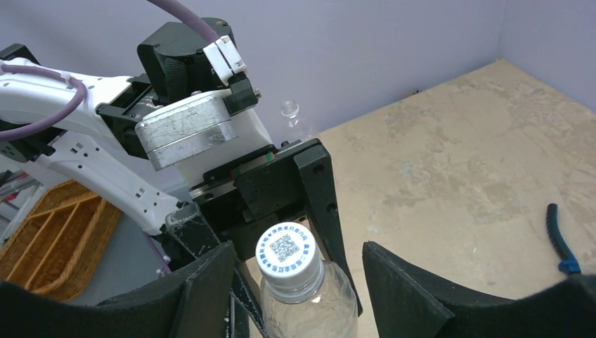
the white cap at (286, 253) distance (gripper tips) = 0.7 centimeters
